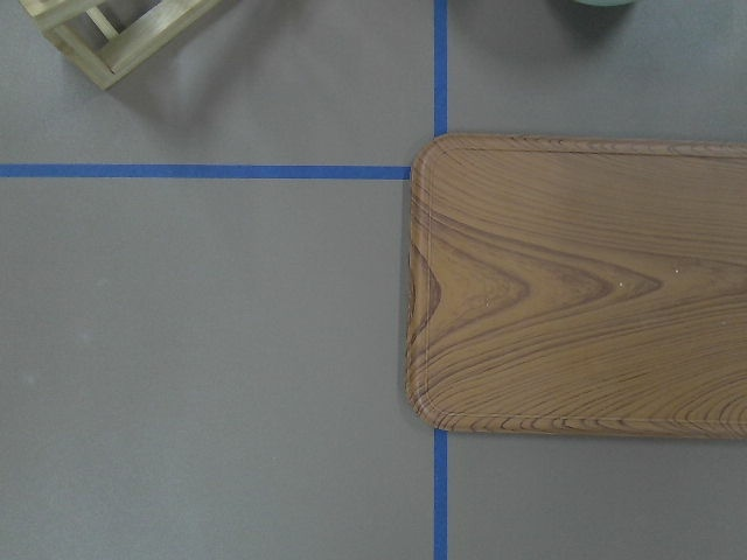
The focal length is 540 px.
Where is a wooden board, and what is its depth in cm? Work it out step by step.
Pixel: (579, 265)
Edge pixels: (575, 433), (583, 141)
Span in the image = sqrt((583 - 575)^2 + (433 - 141)^2) = 292 px
Actual span: about 21.3 cm
Distance = focal length * actual span / span in the image = 540 * 21.3 / 292 = 39.4 cm
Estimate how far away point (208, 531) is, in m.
0.394
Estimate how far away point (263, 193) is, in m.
0.409
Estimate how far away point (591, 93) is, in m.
0.413
